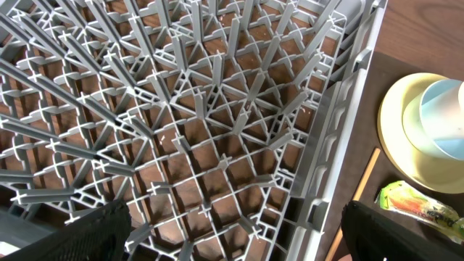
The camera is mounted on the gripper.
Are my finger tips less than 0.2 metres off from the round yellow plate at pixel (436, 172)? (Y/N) N
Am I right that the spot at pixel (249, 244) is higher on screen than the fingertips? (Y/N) N
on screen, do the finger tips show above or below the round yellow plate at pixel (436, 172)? below
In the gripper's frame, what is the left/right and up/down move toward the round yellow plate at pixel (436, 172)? 0.304 metres right; 0.139 metres down
